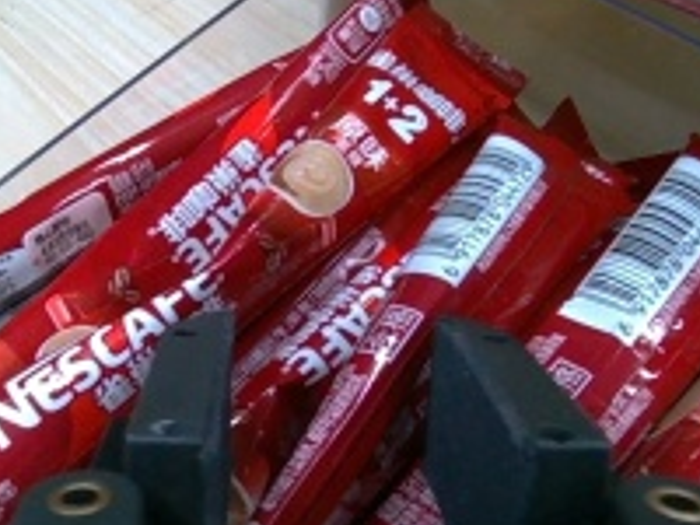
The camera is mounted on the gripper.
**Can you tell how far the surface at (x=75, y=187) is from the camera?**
0.130 m.

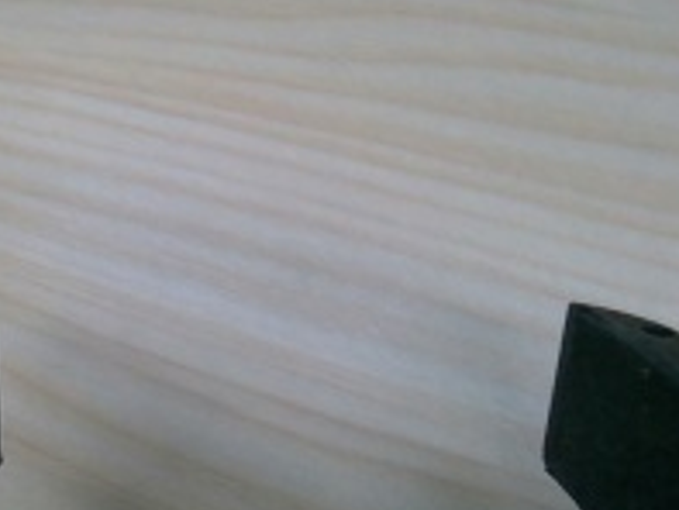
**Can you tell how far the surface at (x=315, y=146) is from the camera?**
0.148 m.

